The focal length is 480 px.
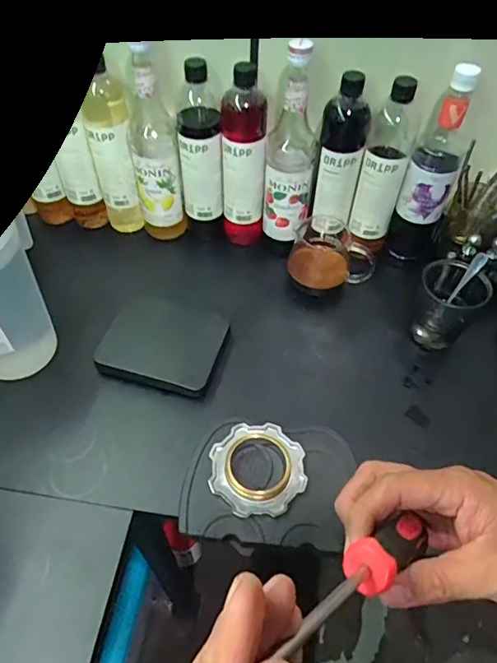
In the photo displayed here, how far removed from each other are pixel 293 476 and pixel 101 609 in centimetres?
24.5

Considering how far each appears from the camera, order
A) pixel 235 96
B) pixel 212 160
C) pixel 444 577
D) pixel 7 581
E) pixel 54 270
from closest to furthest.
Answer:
pixel 444 577 → pixel 7 581 → pixel 235 96 → pixel 212 160 → pixel 54 270

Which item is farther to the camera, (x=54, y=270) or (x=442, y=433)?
(x=54, y=270)

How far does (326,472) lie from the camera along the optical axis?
568 mm

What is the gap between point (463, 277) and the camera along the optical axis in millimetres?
649

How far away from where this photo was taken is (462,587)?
25.1 cm

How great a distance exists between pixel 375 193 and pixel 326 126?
0.117 metres

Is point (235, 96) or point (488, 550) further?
point (235, 96)

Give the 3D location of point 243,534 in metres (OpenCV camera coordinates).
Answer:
(-0.006, 0.222, 0.524)

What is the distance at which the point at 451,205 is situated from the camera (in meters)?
0.682

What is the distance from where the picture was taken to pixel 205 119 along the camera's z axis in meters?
0.648

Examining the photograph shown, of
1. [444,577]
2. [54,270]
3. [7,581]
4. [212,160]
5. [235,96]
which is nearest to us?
[444,577]

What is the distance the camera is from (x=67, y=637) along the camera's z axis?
482 millimetres

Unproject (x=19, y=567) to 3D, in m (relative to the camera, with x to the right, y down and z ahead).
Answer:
(-0.249, 0.256, 0.520)

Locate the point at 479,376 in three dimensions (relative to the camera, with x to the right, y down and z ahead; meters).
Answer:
(0.311, 0.060, 0.646)

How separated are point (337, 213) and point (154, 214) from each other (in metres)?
0.285

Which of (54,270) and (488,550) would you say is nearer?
(488,550)

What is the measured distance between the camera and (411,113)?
1.938 feet

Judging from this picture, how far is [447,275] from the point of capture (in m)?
0.655

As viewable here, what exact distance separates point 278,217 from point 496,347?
35.8cm

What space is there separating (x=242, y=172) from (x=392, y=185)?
0.210 metres

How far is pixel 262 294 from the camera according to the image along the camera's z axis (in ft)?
2.415

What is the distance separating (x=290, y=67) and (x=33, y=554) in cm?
63.1
